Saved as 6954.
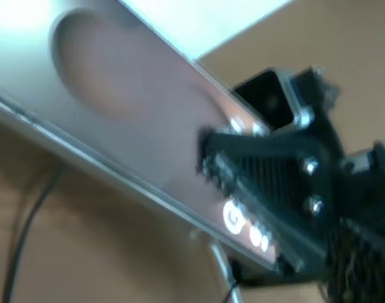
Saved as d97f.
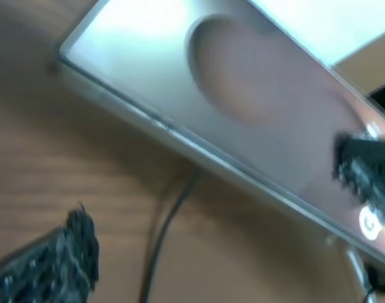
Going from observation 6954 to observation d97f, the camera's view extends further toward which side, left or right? Left
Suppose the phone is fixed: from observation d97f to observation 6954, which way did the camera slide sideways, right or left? Right
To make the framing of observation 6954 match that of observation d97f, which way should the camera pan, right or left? Left
